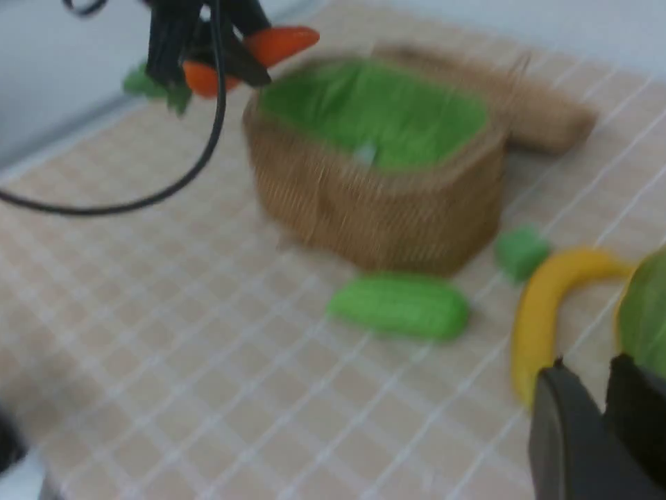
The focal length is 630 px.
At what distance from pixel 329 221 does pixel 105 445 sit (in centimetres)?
29.6

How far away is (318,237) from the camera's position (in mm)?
679

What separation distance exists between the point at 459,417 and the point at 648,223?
0.984ft

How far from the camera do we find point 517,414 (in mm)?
509

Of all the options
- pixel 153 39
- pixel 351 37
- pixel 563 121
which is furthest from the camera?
pixel 351 37

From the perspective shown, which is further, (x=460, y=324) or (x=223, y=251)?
(x=223, y=251)

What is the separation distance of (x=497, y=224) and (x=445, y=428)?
234 mm

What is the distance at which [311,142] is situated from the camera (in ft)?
2.049

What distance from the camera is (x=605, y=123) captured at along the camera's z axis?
78.9 centimetres

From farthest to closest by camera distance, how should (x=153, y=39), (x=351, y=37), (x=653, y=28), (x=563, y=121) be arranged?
(x=351, y=37)
(x=653, y=28)
(x=563, y=121)
(x=153, y=39)

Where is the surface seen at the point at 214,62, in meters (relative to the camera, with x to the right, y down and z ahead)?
(-0.092, -0.145, 0.495)

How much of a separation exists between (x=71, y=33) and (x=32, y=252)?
0.786 metres

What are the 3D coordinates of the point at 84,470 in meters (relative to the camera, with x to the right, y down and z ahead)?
(-0.216, 0.192, 0.553)

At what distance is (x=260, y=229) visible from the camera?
0.770 metres

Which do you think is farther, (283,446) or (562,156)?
(562,156)

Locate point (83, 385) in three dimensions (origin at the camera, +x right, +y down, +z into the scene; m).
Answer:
(-0.247, 0.135, 0.628)

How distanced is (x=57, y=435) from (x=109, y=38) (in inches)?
39.74

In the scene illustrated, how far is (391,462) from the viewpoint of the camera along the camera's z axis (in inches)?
19.73

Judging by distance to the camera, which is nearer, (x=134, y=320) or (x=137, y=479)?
(x=137, y=479)

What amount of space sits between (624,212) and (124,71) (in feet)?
3.078

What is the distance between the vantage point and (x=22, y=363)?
0.670 m

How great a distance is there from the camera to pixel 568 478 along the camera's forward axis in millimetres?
80

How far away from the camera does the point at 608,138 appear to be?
765 mm
